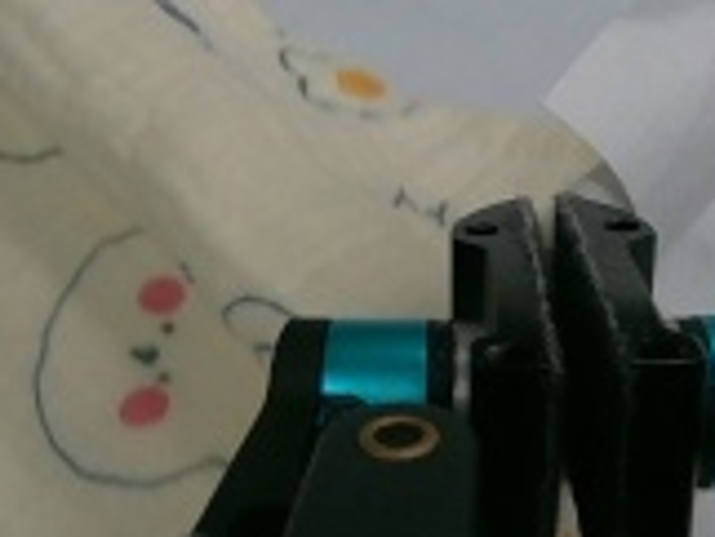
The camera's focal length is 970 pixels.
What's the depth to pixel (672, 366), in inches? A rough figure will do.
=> 3
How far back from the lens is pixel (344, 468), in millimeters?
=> 65
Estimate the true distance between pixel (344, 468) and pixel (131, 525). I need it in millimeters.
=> 102
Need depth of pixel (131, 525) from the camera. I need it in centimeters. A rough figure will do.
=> 16
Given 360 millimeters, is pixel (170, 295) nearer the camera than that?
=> yep
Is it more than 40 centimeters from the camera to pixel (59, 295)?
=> nope
